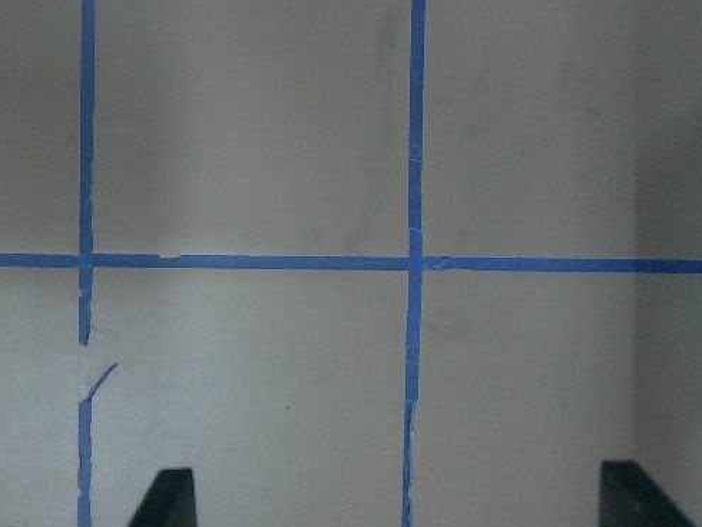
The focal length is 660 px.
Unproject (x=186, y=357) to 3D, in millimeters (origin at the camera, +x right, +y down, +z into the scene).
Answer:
(-123, 70, 500)

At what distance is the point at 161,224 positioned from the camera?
0.492 metres

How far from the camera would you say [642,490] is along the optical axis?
0.131m

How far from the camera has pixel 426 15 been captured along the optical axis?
0.480 m

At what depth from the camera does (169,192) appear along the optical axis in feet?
1.608

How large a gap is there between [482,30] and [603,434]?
0.316 m

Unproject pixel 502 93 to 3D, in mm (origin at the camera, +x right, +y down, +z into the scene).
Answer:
(112, -126, 485)

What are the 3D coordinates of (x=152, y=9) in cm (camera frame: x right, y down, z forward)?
(-14.6, -18.7, 47.9)

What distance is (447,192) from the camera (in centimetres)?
49.0

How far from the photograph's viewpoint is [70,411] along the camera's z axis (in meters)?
0.503

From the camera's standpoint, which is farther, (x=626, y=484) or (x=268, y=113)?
(x=268, y=113)

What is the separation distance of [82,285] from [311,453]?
213mm

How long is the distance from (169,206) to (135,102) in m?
0.081

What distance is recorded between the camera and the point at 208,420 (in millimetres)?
504

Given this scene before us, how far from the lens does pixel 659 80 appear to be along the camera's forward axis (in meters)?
0.484

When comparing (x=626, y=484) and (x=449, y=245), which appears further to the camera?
(x=449, y=245)

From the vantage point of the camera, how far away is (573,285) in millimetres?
496

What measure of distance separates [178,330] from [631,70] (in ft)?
1.271

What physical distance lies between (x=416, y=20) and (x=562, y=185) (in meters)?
0.163

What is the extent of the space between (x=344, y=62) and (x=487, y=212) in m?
0.154
